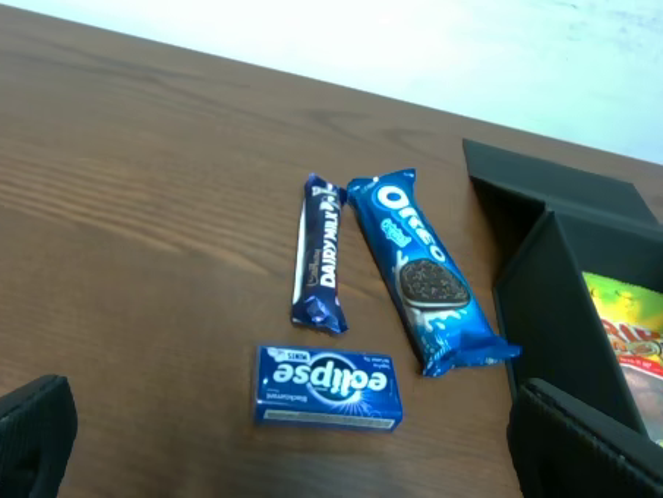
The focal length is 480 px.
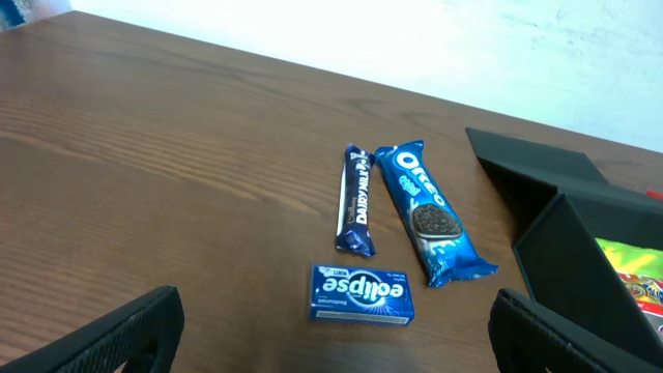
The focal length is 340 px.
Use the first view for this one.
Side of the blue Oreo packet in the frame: right.
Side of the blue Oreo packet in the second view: right.
